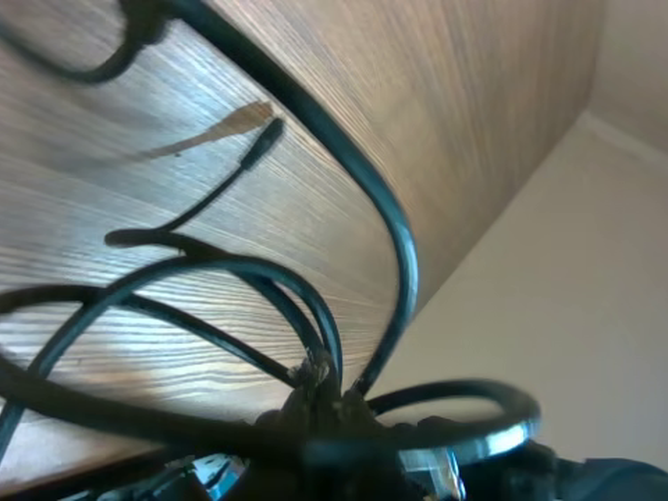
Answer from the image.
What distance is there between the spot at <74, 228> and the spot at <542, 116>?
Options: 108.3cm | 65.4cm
65.4cm
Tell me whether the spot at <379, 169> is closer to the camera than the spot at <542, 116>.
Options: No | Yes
Yes
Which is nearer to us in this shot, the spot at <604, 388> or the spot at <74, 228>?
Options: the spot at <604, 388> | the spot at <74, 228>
the spot at <74, 228>
